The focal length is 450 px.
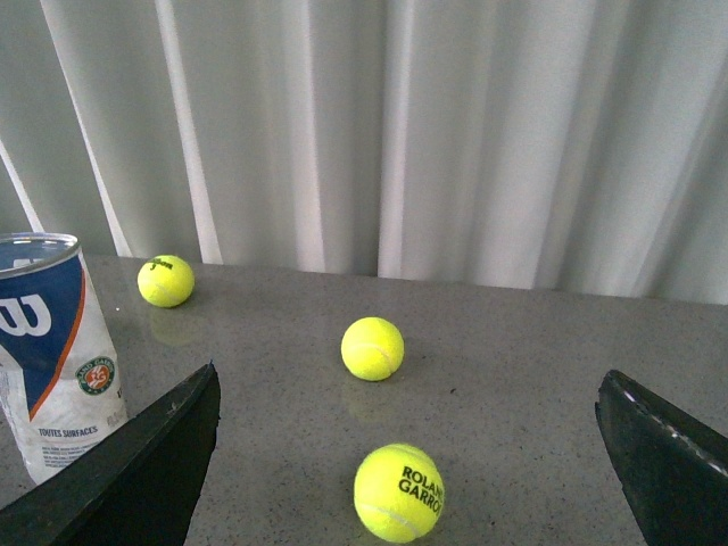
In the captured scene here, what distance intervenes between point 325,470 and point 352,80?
0.450 metres

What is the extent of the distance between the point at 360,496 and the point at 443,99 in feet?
1.503

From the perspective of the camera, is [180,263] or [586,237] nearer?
[180,263]

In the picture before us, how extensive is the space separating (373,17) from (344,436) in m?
0.472

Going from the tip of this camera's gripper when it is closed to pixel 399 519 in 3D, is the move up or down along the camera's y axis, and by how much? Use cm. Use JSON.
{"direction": "down", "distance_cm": 13.8}

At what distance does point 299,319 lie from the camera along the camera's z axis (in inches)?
23.30

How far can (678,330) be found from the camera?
588mm

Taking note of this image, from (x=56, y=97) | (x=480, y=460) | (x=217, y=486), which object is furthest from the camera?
(x=56, y=97)

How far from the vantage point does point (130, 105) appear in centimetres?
62.1

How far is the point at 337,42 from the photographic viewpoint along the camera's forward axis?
0.534 metres

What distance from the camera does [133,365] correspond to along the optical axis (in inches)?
20.03

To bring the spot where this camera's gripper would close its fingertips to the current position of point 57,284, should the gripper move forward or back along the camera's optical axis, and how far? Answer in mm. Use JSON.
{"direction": "forward", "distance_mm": 168}

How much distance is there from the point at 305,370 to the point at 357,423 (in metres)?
0.097

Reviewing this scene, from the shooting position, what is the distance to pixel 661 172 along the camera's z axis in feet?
1.851

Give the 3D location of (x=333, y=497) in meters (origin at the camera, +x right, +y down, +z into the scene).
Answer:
(-0.025, 0.181, 0.372)

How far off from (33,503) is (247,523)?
1.096ft

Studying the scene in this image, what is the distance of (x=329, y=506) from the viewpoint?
14.36 inches

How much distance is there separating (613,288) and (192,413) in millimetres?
704

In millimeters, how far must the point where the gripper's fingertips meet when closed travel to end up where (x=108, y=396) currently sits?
305

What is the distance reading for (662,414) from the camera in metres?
0.081

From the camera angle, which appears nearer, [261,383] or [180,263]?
[261,383]

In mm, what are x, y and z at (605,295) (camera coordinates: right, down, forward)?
(360, 25, 672)

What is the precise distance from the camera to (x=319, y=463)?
1.311ft

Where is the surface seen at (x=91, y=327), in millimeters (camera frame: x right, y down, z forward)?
(-182, 32, 299)

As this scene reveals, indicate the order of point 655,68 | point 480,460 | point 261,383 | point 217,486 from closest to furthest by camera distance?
point 217,486 → point 480,460 → point 261,383 → point 655,68

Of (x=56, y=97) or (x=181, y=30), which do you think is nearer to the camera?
(x=181, y=30)

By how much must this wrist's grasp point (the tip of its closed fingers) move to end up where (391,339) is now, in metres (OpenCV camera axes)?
(0.020, 0.041, 0.372)
